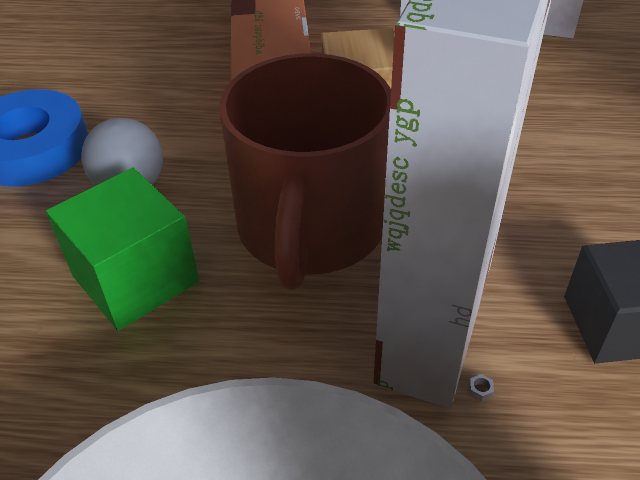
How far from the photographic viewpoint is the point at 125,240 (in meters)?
0.31

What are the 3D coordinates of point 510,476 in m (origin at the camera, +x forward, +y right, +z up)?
(0.281, 0.075, -0.093)

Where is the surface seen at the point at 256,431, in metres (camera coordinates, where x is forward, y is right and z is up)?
(0.259, -0.023, -0.069)

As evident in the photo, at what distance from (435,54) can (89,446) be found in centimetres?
16.6

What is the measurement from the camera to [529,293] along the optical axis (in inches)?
13.56

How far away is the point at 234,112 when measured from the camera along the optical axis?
0.35m

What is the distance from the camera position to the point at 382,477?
9.87 inches

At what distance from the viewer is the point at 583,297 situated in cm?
31.9

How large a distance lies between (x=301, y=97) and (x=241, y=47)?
0.281 ft

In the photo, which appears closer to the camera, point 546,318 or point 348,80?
point 546,318

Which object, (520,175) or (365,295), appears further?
(520,175)

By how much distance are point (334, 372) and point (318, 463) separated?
0.203ft

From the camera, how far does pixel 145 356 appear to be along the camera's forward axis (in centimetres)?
32.4

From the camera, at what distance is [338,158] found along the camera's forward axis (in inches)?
12.01

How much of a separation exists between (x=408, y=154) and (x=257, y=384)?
0.324 ft

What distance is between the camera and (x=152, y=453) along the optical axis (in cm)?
25.1

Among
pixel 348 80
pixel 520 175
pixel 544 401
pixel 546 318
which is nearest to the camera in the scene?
pixel 544 401
